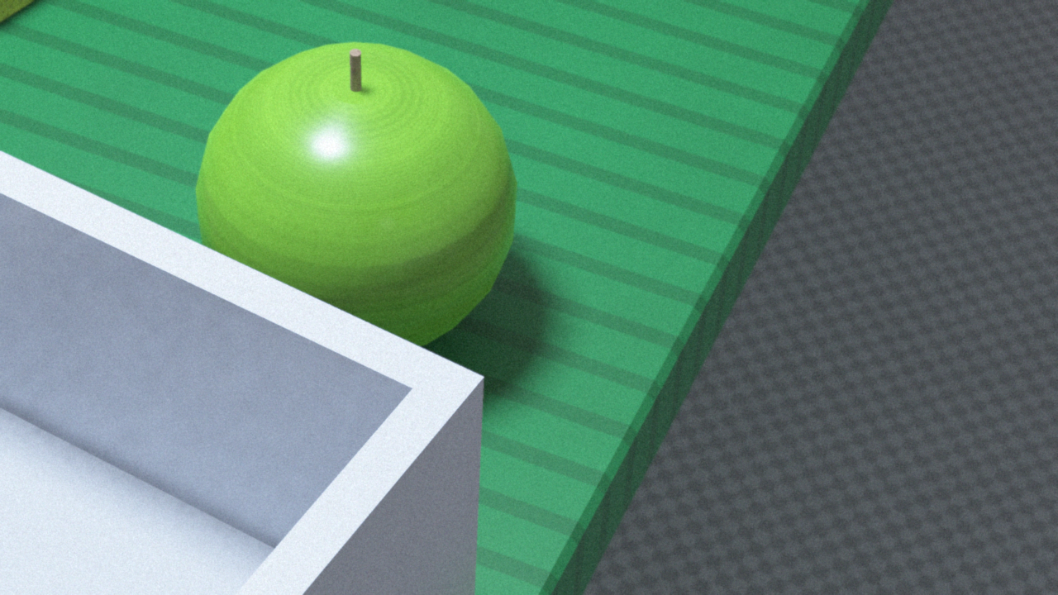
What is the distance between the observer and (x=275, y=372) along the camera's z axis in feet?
1.528

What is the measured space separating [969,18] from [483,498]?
1.427 meters

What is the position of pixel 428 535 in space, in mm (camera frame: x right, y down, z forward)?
(-19, 46, 456)

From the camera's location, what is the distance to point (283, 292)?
461mm

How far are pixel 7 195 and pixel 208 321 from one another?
0.050 meters

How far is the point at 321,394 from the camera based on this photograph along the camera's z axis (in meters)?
0.462

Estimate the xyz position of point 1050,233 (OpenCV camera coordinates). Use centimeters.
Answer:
(37.7, -4.6, 170.8)

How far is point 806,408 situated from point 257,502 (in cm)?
110.7

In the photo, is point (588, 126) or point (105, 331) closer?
point (105, 331)

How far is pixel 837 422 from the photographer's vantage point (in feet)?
5.155

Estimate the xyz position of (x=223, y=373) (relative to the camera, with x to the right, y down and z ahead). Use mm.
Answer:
(-62, 15, 476)

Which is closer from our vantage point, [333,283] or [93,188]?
[333,283]

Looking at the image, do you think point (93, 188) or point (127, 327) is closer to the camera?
point (127, 327)

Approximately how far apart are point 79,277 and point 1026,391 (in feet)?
3.930

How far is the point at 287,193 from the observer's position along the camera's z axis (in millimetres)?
507

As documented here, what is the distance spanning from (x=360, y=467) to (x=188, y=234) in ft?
0.536

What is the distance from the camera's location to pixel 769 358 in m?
1.610

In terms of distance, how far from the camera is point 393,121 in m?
0.511

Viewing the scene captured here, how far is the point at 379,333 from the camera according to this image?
17.89 inches

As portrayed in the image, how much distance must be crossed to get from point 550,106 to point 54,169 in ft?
0.422

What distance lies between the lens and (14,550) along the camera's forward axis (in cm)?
50.4
